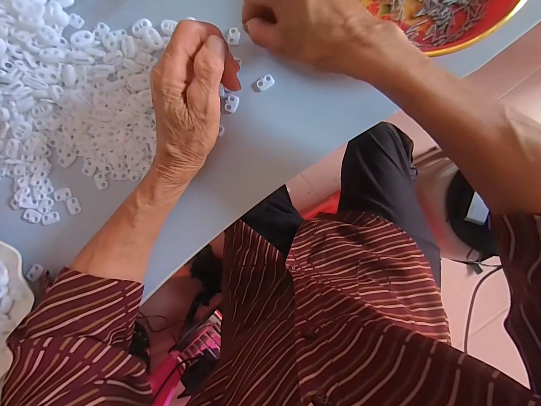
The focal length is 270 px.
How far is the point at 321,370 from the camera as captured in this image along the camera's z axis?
224 millimetres

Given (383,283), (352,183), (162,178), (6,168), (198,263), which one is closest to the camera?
(162,178)

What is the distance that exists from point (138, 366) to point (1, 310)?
16.0 cm

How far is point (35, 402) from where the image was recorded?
0.20m

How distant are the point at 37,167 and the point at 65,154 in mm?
31

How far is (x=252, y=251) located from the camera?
466 mm

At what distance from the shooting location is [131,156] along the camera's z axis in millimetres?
284

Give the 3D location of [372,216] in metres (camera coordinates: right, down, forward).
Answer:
(0.174, 0.021, 0.447)

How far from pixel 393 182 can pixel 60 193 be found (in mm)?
483

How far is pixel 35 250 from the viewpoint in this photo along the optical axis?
302mm

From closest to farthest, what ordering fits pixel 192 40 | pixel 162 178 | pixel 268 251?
pixel 192 40
pixel 162 178
pixel 268 251

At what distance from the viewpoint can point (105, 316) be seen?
251mm

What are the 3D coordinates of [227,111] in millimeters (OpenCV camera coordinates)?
(-46, -99, 282)

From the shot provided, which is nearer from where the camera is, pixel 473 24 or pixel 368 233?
pixel 473 24

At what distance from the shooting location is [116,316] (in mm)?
258

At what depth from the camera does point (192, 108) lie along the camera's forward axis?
0.21m

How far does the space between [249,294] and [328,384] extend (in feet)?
0.73

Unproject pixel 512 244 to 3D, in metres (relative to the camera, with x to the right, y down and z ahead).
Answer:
(0.203, 0.035, 0.219)

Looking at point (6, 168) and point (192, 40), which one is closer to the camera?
point (192, 40)

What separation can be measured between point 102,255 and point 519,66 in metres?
1.69

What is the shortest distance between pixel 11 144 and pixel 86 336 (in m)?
0.22

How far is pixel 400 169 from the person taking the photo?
0.48m

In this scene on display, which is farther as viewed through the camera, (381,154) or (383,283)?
(381,154)
